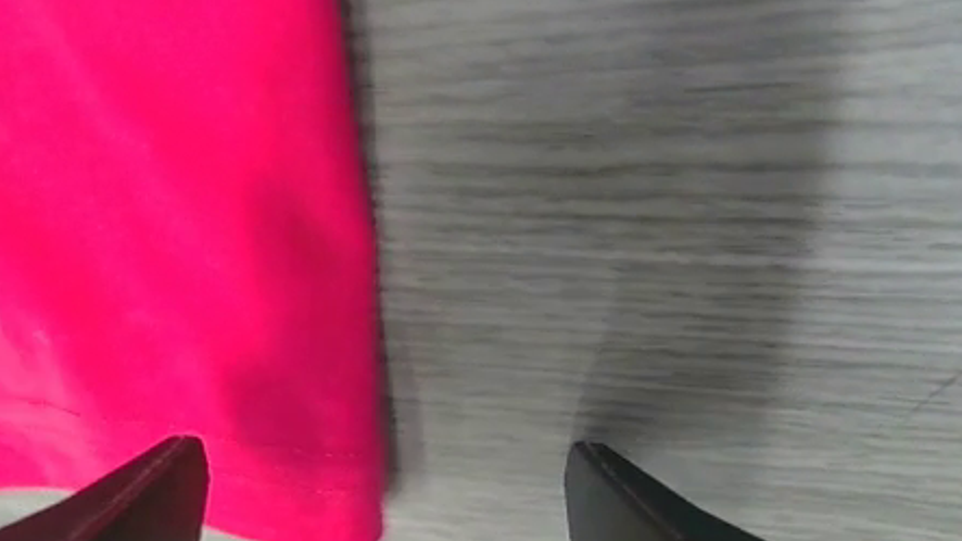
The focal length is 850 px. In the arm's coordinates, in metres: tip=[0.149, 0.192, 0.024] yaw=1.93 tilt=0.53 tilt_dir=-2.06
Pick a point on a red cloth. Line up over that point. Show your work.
Red cloth: pixel (33, 203)
Where the gripper would land: (408, 428)
Offset right in the image ≈ -0.071 m
Offset up in the image ≈ 0.038 m
Image right, in the arm's axes = (cos(yaw), sin(yaw)) = (cos(1.93), sin(1.93)) = (-0.352, 0.936)
Image up, in the arm's axes = (-sin(yaw), cos(yaw)) = (-0.936, -0.352)
Move = offset right * image right + offset up * image up = -0.071 * (-0.352, 0.936) + 0.038 * (-0.936, -0.352) = (-0.011, -0.080) m
New position = tip + move = (0.149, 0.192) + (-0.011, -0.080) = (0.138, 0.112) m
Length of the move = sqrt((-0.011)^2 + (-0.080)^2) = 0.081 m
Lined up before the move (within 0.02 m)? 0.081 >= 0.02, so no
